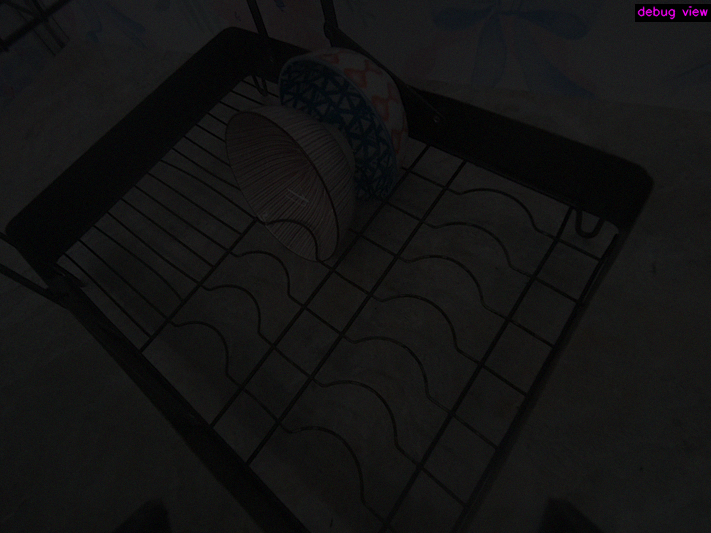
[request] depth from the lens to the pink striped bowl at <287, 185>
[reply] Around 13.0 in
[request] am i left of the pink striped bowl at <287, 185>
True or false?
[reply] False
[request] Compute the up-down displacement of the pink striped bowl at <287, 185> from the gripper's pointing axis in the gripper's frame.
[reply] Up by 0.7 in
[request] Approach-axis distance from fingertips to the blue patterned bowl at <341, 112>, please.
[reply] Around 9.0 in
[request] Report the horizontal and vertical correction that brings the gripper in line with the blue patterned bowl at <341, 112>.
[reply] Left by 0.3 in; up by 2.9 in
